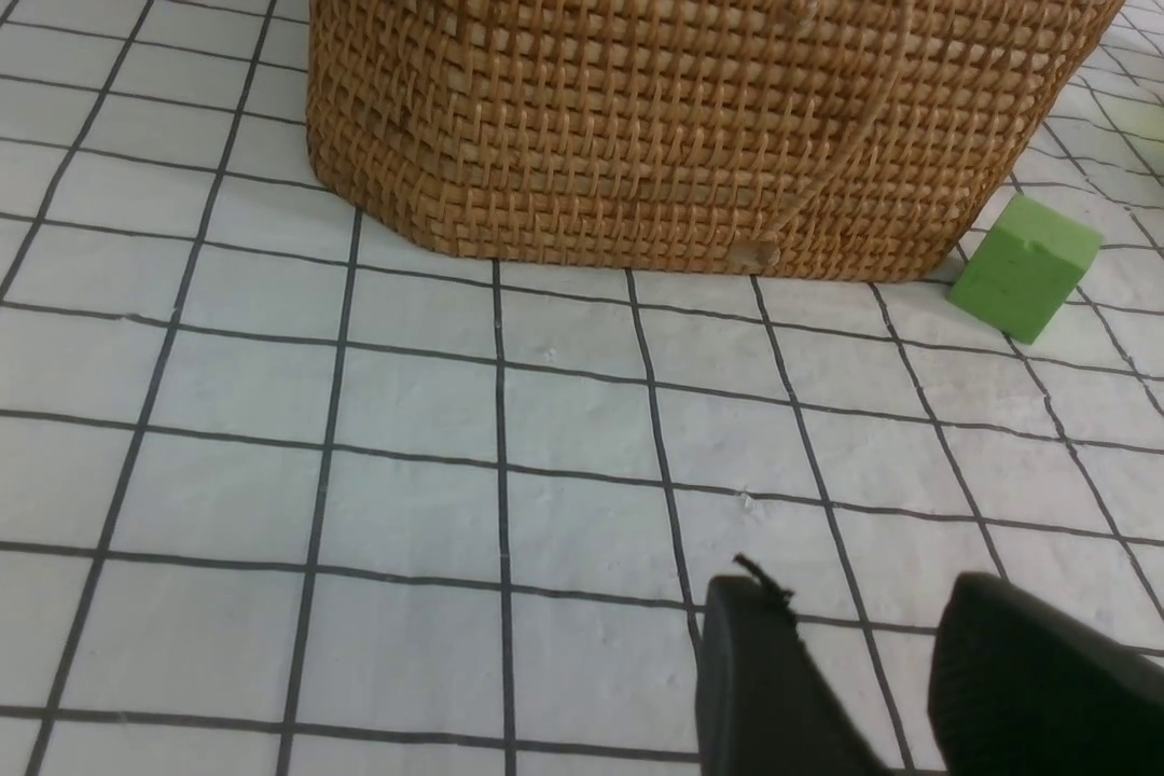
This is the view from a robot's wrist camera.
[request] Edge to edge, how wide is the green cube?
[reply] 3.4 centimetres, roughly.
